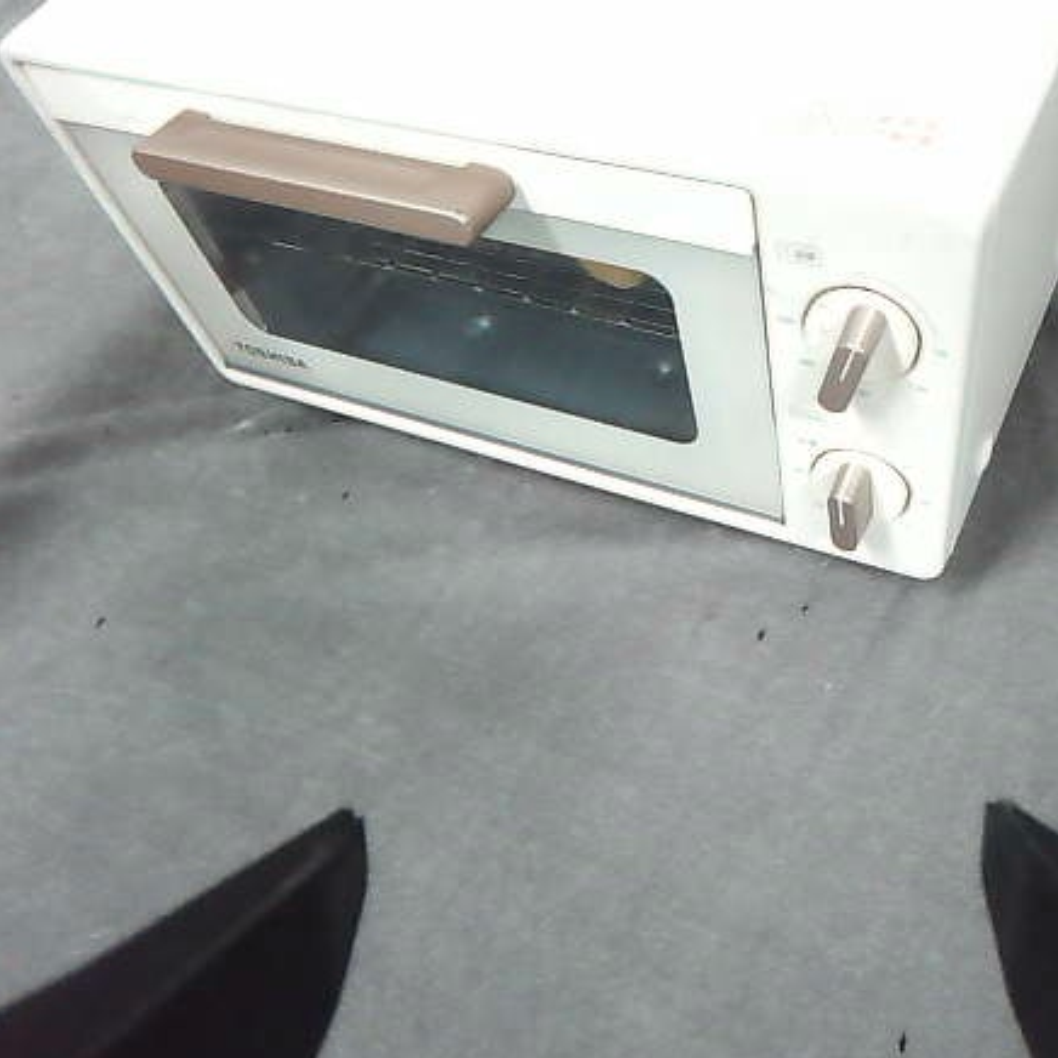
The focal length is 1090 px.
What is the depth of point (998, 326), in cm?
35.4
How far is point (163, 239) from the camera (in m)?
0.48
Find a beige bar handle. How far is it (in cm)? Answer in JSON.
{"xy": [445, 205], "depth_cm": 33.6}
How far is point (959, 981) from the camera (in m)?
0.38
